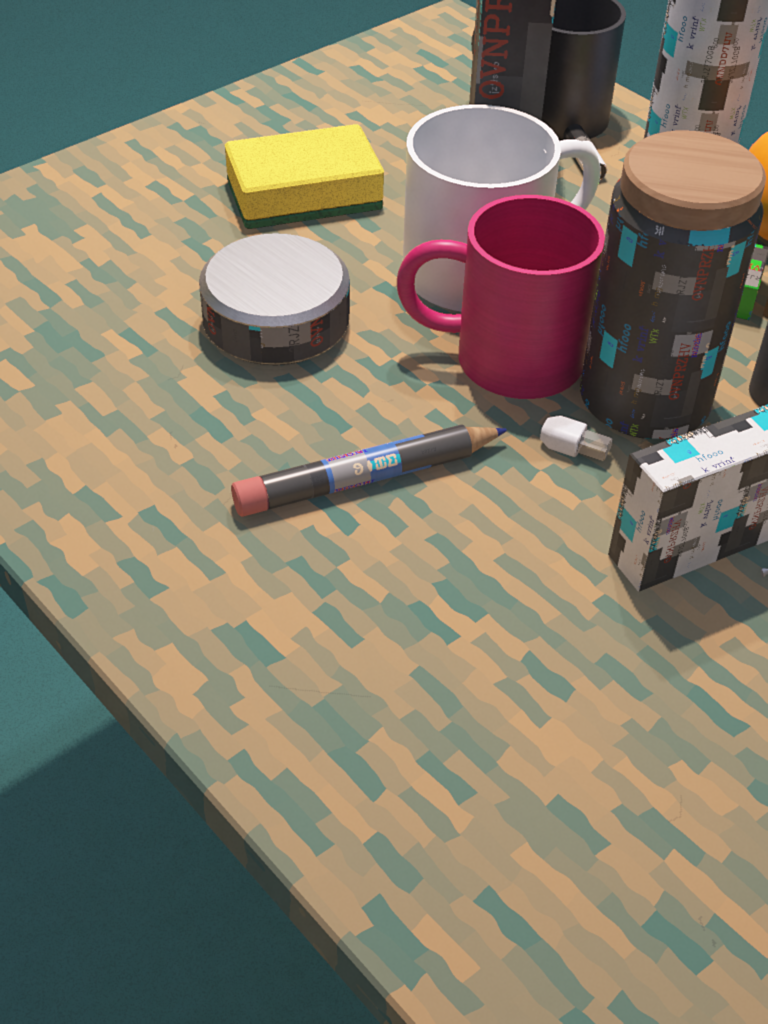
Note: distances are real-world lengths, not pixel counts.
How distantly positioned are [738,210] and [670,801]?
269 millimetres

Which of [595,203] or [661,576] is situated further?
[595,203]

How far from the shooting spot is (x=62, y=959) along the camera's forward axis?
1161mm

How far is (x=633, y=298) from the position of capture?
652 millimetres

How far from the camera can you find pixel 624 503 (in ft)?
2.06

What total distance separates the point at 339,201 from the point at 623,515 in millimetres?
324

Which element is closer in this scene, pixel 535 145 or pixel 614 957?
pixel 614 957

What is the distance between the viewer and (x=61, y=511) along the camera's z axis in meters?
0.67

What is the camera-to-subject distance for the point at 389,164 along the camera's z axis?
0.90 meters

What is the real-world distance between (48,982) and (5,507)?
632 mm

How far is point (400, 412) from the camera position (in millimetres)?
727

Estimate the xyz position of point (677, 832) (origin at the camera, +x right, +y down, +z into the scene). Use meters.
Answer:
(0.121, 0.133, 0.553)

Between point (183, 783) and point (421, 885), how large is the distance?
11.7 centimetres

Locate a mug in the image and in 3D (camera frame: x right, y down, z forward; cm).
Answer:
[514, 306], at (6.8, -10.7, 69.3)

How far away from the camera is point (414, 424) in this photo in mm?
721

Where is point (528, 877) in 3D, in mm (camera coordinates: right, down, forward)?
(58, 147, 538)

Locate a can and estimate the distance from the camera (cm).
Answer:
(275, 299), 73.7 cm

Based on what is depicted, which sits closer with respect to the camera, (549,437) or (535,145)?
(549,437)

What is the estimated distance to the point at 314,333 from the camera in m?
0.74
